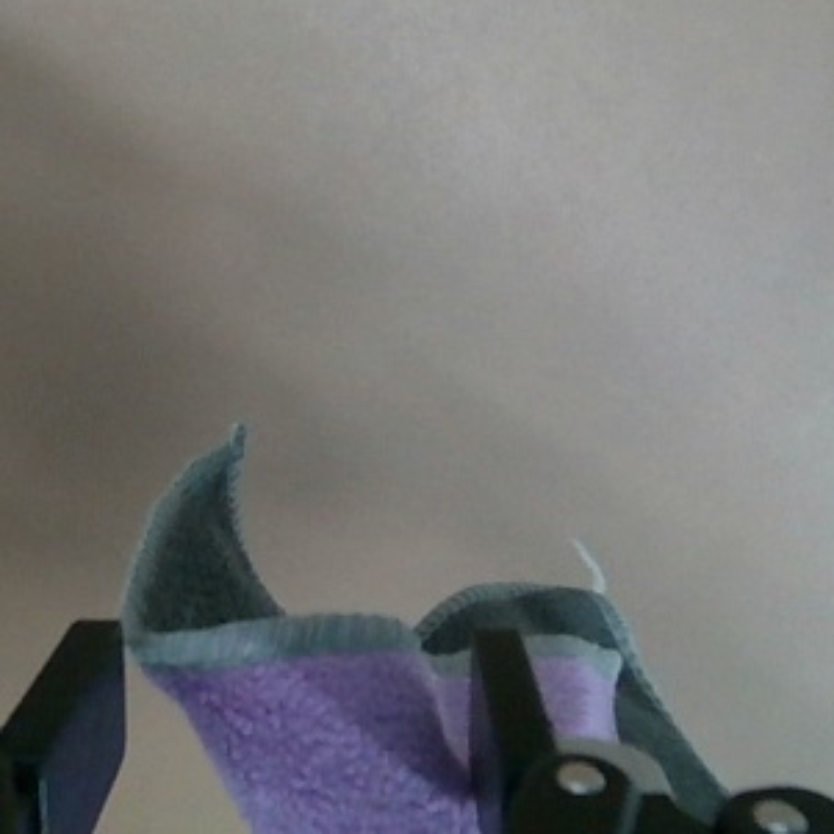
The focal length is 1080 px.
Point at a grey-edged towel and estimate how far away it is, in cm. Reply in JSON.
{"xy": [328, 774], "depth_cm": 20.0}
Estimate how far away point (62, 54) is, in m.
0.398
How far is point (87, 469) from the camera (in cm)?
48.8
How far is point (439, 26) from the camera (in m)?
0.438
